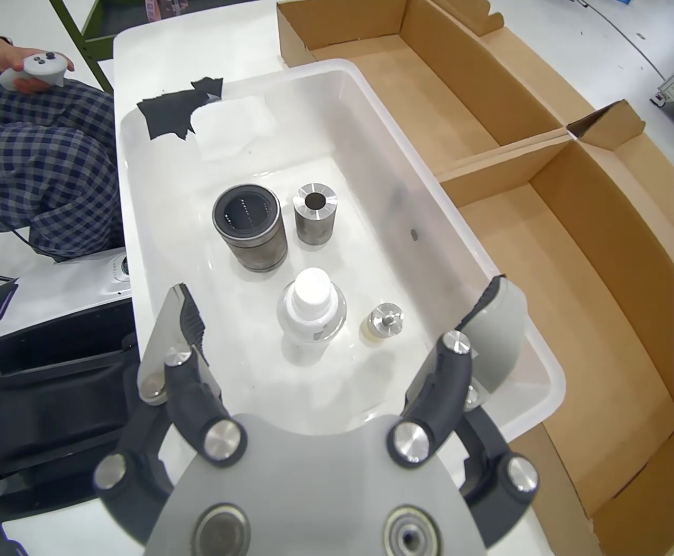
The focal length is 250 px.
Pixel column 420, row 99 is how far from the camera?
A: 56.5 centimeters
B: 33.7 centimeters
B: 33.7 centimeters
Which is more close to camera, pixel column 313, row 19 or pixel column 47, row 258?
A: pixel column 313, row 19
B: pixel column 47, row 258
A: pixel column 313, row 19
Report the depth value at pixel column 73, row 161.
A: 37.9 centimeters
B: 74.3 centimeters
C: 19.3 centimeters
A: 37.9 centimeters
Between pixel column 278, row 157 and pixel column 420, row 99, what's the distance?
A: 12.0 centimeters
B: 22.7 centimeters
B: 22.7 centimeters
How far from the camera would you say pixel column 582, row 484 is?
A: 81.1 centimeters
B: 19.0 centimeters
C: 167.6 centimeters
D: 39.2 centimeters
B: 19.0 centimeters
How much distance separates the camera from pixel column 78, row 95?
A: 4.8 centimeters
B: 42.4 centimeters
C: 9.9 centimeters
D: 20.4 centimeters
B: 42.4 centimeters
Tell me how far into the scene pixel column 278, row 157 sits, measured from the camera.
A: 18.6 centimeters
B: 27.4 centimeters
B: 27.4 centimeters
